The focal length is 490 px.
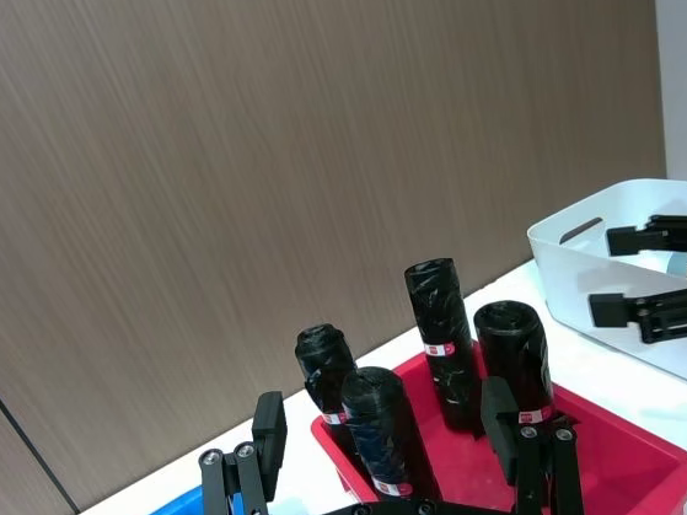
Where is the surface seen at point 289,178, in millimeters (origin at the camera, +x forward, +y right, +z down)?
(555, -61, -90)

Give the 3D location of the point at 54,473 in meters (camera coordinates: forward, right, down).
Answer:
(0.518, -0.299, 0.224)

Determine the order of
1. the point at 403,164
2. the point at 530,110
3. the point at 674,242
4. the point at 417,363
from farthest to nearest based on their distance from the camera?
the point at 530,110
the point at 403,164
the point at 417,363
the point at 674,242

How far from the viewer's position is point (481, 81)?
63.2cm

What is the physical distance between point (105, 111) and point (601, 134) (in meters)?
0.701

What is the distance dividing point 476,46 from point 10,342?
62.5 cm

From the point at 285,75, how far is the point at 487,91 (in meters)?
0.282

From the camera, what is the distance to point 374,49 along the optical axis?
0.562 metres

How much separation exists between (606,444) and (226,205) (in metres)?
0.416

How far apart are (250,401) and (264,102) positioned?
13.75 inches

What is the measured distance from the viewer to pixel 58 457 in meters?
0.516

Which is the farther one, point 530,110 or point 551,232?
point 530,110

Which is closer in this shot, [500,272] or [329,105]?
[329,105]

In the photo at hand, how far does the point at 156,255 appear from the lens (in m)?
0.514

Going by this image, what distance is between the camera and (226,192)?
1.739 feet

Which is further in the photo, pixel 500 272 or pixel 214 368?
pixel 500 272

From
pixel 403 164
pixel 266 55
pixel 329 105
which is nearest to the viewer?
pixel 266 55

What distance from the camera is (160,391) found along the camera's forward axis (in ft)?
1.789

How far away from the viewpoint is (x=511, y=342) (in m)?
0.311

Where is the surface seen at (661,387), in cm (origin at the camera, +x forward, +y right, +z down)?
(44.0, 29.7, 12.1)

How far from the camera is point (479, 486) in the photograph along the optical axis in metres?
0.404

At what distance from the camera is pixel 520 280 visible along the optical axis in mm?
694

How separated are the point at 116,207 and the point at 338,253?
25.2cm
